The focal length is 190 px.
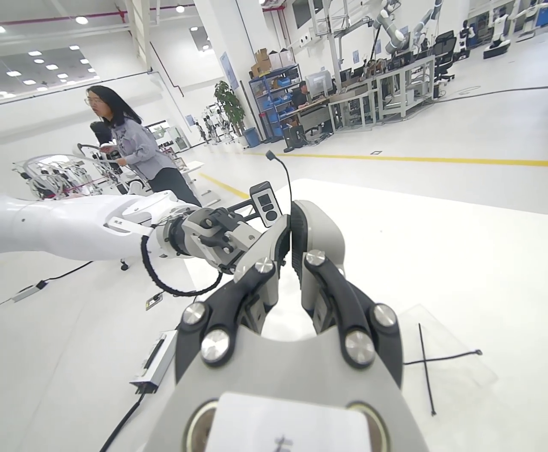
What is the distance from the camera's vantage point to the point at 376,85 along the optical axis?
144.32 inches

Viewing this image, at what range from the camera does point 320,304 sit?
0.269 ft

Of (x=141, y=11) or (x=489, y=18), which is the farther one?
(x=141, y=11)

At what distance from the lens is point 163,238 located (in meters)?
0.253

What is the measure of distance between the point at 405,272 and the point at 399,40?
167.96 inches

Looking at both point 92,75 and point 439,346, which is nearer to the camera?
point 439,346

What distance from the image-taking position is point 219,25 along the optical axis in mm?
4166

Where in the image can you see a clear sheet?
(457, 342)

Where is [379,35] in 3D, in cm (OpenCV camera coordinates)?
(169.4, -332.9, 361.5)

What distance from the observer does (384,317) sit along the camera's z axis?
66mm

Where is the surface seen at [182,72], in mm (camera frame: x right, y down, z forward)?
(-3182, -4096, 5623)

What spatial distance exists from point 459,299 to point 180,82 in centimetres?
754.8

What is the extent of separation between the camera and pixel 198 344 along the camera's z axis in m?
0.062

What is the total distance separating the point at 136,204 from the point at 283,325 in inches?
12.85

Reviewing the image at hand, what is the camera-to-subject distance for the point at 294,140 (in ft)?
13.651

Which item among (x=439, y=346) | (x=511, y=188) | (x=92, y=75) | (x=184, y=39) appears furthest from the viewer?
(x=184, y=39)

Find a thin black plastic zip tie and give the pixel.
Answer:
[290, 184]

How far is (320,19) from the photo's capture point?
12.329 ft

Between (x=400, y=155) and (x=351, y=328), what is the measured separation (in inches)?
110.20
